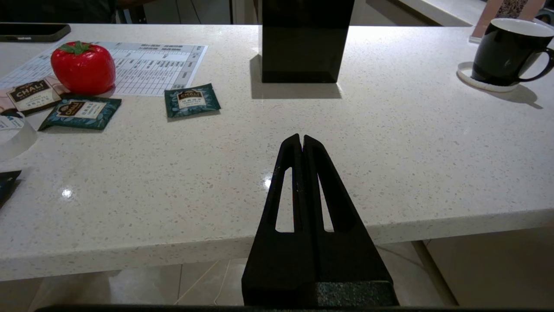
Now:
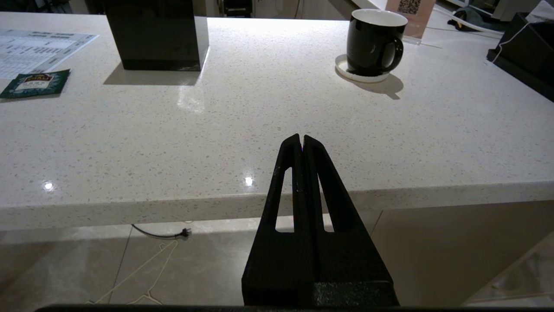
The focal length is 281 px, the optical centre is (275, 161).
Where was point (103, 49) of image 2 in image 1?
[222, 61]
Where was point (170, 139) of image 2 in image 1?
[364, 157]
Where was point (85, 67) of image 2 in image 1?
[220, 80]
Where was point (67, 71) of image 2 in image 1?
[210, 85]
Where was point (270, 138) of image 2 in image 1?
[456, 153]
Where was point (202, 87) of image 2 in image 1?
[351, 100]
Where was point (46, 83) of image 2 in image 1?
[202, 99]
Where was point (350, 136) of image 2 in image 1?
[527, 149]
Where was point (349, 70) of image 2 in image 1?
[477, 79]
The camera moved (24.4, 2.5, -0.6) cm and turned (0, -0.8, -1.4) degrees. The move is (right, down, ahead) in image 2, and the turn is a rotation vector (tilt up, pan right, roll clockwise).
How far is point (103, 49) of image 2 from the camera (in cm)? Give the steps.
Match in image 1: (222, 61)
Lens distortion: small
With the camera's turn undone = (222, 61) rotated by (0, 0.8, 1.4) degrees = (229, 60)
Shift in x = 229 - 103 = 126 px
Pixels from centre = 229 - 275 = -46 px
Depth = (focal length * move right - pixels from centre * move ahead) / shift = (281 * 24.4 - (-46) * (-0.6)) / 126 = (6856.4 - 27.6) / 126 = 6828.8 / 126 = 54.2 cm
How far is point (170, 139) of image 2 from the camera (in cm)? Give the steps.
Match in image 1: (364, 157)
Lens distortion: small
With the camera's turn undone = (364, 157) rotated by (0, 0.8, 1.4) degrees = (368, 159)
Shift in x = 368 - 170 = 198 px
Pixels from centre = 368 - 275 = 93 px
Depth = (focal length * move right - pixels from centre * move ahead) / shift = (281 * 24.4 - 93 * (-0.6)) / 198 = (6856.4 - (-55.8)) / 198 = 6912.2 / 198 = 34.9 cm
